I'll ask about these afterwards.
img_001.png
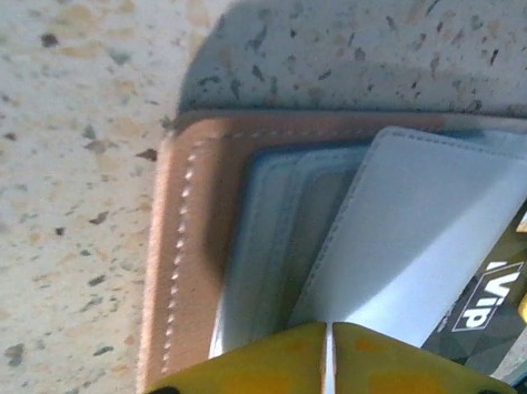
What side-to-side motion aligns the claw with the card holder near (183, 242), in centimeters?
left 2.2
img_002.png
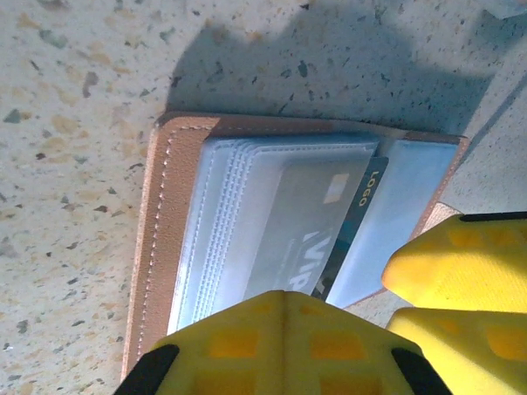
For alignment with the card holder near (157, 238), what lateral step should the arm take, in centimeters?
left 3.2
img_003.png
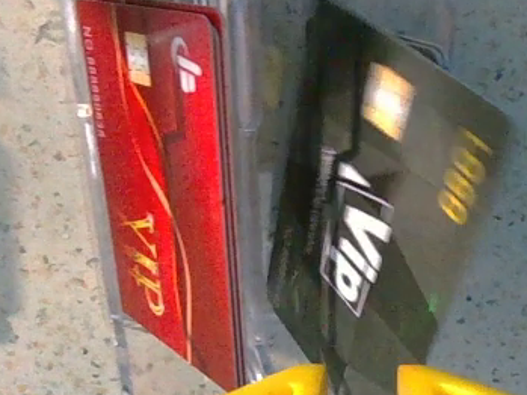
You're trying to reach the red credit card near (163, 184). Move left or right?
left
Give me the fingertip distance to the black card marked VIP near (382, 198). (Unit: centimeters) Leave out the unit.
3.6
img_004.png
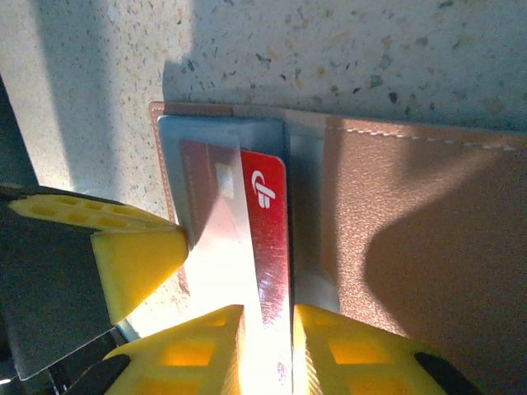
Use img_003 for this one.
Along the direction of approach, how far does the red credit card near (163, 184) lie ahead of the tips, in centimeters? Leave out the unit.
4.8
